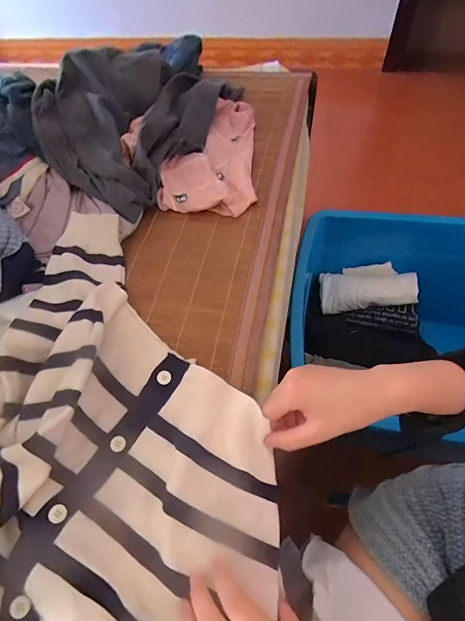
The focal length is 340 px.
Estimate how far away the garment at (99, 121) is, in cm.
56.9
